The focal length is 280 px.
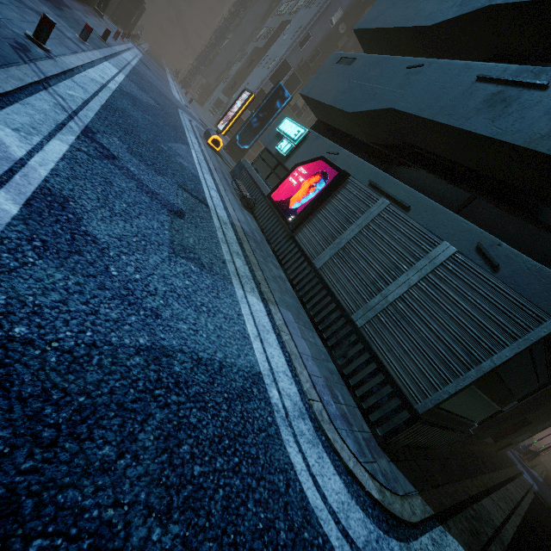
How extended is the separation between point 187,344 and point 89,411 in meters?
1.12

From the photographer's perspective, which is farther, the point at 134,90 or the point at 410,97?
the point at 134,90

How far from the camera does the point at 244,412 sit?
9.04 ft

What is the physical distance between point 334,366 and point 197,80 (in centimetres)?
6333

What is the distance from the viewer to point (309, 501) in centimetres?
256

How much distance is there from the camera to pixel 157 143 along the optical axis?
298 inches

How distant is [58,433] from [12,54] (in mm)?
6483

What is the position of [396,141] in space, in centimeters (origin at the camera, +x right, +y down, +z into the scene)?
(377, -417, 859)

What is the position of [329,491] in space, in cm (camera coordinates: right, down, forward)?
(56, 223, 285)

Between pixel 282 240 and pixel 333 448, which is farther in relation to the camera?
pixel 282 240

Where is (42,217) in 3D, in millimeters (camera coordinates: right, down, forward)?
(-2211, -552, 2615)

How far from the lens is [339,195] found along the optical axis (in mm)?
7281

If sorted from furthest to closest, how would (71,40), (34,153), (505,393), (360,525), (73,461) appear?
(71,40) > (505,393) > (34,153) > (360,525) > (73,461)

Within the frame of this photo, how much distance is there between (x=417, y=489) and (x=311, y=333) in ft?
9.53

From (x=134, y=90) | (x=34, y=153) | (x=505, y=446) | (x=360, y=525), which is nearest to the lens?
(x=360, y=525)

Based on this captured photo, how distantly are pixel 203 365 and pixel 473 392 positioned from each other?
4451mm

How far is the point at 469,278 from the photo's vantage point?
4434 millimetres

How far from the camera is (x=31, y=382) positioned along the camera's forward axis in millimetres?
1638

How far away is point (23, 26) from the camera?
6195 mm

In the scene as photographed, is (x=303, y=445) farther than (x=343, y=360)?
No

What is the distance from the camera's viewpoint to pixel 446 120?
6109 mm

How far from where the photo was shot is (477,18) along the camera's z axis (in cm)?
707

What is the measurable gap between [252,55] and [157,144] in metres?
32.1
